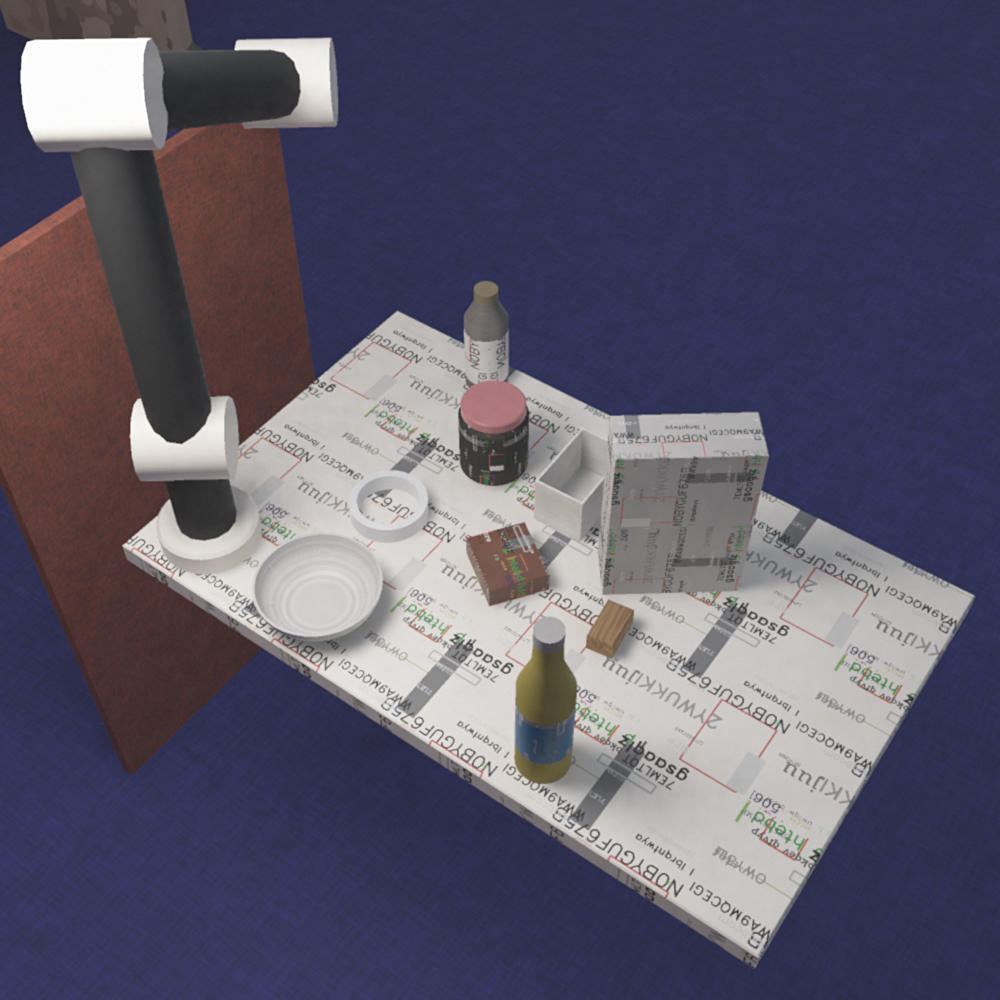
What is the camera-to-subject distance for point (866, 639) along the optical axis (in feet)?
4.81

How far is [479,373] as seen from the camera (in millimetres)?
1698

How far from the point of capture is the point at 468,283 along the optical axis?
9.920ft

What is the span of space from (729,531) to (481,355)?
0.43 metres

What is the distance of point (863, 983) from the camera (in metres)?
1.96

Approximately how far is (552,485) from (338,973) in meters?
0.88

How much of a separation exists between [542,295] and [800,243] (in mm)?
648

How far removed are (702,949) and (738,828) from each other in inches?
30.20

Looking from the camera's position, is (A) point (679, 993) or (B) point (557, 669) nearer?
(B) point (557, 669)

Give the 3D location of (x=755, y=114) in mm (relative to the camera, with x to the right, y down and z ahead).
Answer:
(680, -1026, 3482)

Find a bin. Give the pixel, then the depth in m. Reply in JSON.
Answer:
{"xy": [576, 482], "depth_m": 1.618}

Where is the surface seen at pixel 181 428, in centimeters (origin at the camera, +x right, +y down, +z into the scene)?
(-33.5, -7.5, 137.7)

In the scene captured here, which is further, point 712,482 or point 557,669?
point 712,482

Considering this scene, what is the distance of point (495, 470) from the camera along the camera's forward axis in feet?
5.21

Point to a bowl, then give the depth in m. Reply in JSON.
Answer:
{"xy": [317, 586], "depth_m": 1.510}

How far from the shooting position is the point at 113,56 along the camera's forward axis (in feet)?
3.54

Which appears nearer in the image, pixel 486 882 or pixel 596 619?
pixel 596 619

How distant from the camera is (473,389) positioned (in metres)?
1.57

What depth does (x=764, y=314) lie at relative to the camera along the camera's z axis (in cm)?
295.3
